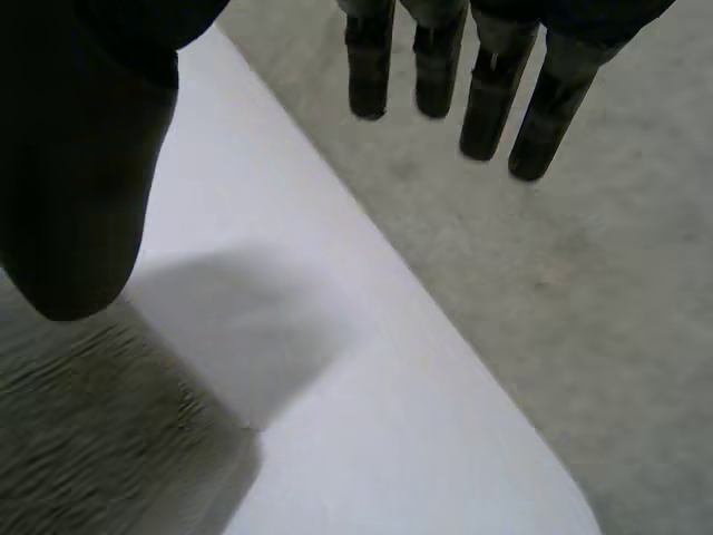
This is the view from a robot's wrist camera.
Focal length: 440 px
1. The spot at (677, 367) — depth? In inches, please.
18.1
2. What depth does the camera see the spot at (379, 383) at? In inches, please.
11.6
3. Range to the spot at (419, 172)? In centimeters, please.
52.3
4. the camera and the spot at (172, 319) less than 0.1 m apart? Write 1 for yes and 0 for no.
0
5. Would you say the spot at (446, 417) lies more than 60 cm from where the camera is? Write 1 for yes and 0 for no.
0
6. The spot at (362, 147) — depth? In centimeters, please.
54.2
